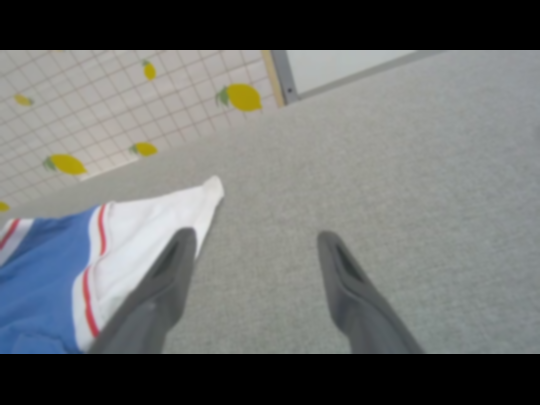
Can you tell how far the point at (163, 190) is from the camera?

11.8 in

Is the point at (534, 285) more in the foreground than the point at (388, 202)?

Yep

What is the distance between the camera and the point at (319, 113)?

12.9 in

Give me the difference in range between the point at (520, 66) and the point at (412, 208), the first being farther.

3.7 in

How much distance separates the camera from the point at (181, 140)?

35.3 in

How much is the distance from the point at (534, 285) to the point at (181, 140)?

34.2 in

